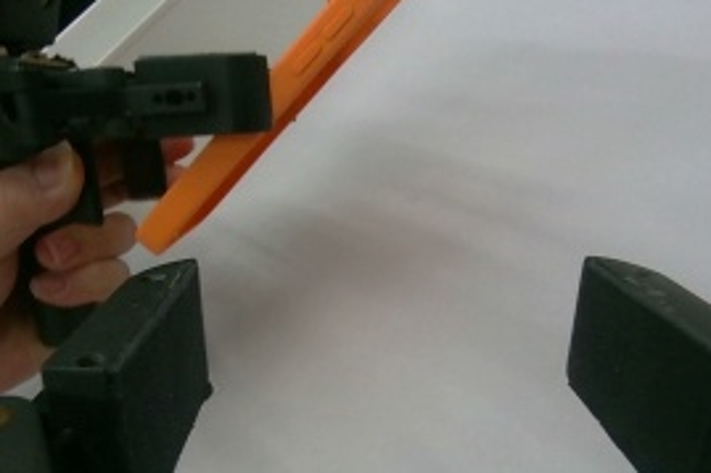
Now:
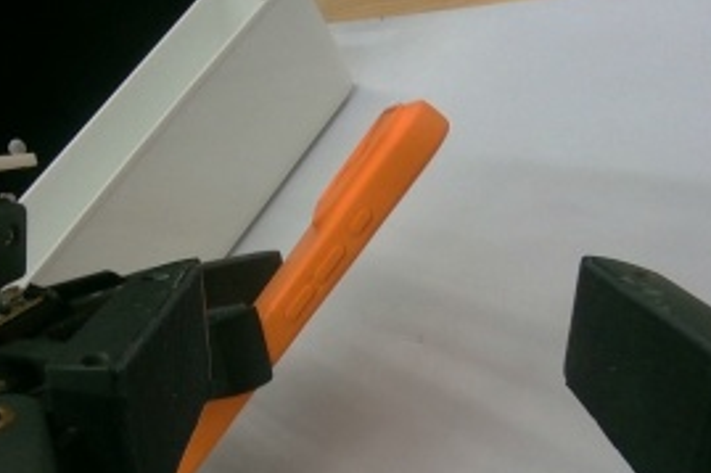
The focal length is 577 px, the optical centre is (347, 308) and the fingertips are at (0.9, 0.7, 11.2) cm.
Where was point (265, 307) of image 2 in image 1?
[275, 60]
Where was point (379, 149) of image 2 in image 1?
out of view
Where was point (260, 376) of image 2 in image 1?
[264, 131]
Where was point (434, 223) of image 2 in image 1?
[433, 93]
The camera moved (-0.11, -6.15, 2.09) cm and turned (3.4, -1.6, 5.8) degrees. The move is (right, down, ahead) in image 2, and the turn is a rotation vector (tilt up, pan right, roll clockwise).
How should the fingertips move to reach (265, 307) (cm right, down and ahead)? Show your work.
Same point in image 1: (275, 60)
Lens distortion: small
With the camera's turn undone = (275, 60) rotated by (-3.4, 1.6, -5.8) degrees = (270, 108)
Disparity in y = 108 - 307 = -199 px
Pixels from centre = 108 - 308 = -200 px
Depth = (focal length * move down - pixels from centre * move ahead) / disparity = (577 * (-6.15) - (-200) * 2.09) / (-199) = (-3548.55 - (-418)) / (-199) = -3130.55 / (-199) = 15.7 cm
Right of the camera = (x - centre x) * depth / focal length = (265 - 347) * 15.7 / 577 = -2.2 cm
Down from the camera = (y - centre y) * depth / focal length = (307 - 308) * 15.7 / 577 = 0.0 cm
From the fingertips = (right, down, depth) - fingertips = (-2.2, 0.0, 15.7) - (0.9, 0.7, 11.2) = (-3.1, -0.7, 4.5) cm
Would the fingertips close on that exact spot? no
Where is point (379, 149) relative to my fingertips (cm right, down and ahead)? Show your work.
Same point in image 1: out of view, so can't triangulate
Depth ≈ 15.2 cm
Right of the camera = (x - centre x) * depth / focal length = (379 - 347) * 15.2 / 577 = 0.8 cm
Down from the camera = (y - centre y) * depth / focal length = (149 - 308) * 15.2 / 577 = -4.2 cm
From the fingertips = (right, down, depth) - fingertips = (0.8, -4.2, 15.2) - (0.9, 0.7, 11.2) = (-0.1, -4.9, 4.0) cm
Would the fingertips close on that exact spot? no
